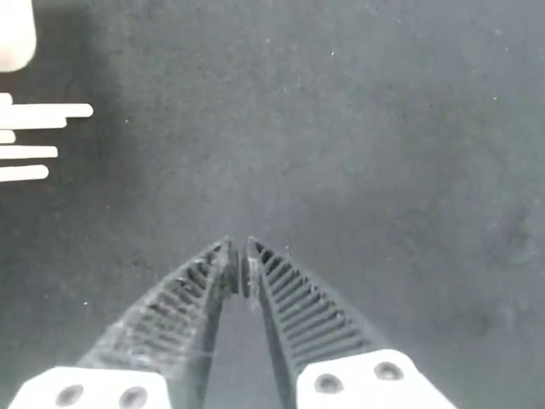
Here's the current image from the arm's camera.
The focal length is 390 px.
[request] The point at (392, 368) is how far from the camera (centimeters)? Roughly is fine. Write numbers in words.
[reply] eight centimetres
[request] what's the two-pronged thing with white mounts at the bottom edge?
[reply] gripper fingers
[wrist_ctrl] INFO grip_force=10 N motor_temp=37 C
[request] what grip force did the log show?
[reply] 10 N
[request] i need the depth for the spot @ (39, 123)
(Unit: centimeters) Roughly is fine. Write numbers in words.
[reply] eighteen centimetres
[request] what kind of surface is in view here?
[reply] A flat, dark grey surface.
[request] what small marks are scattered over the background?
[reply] tiny pale specks
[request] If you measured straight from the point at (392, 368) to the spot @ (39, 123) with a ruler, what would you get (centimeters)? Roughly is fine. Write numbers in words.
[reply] eighteen centimetres
